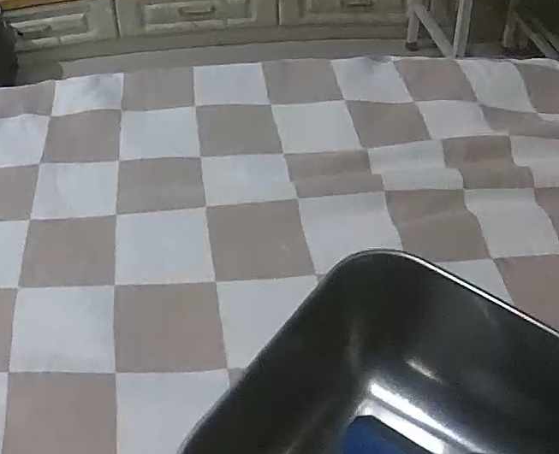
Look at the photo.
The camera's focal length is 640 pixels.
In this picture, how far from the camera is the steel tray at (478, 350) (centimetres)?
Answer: 19.2
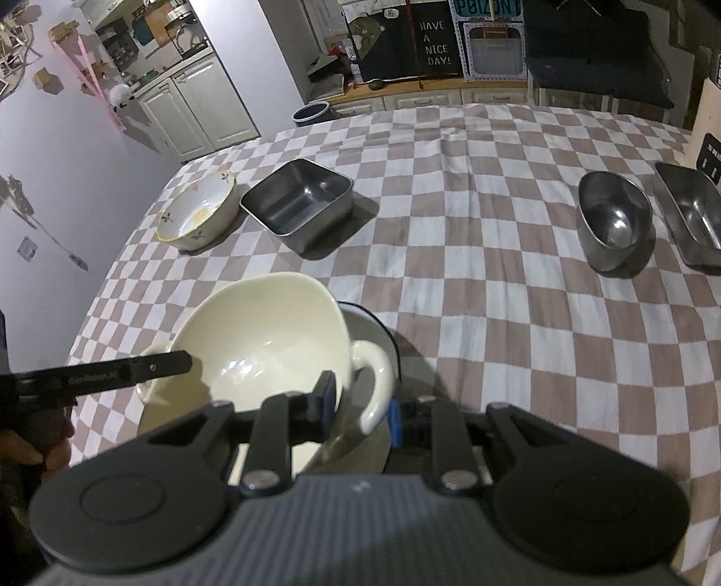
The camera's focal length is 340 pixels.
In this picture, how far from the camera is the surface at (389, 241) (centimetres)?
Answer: 34.7
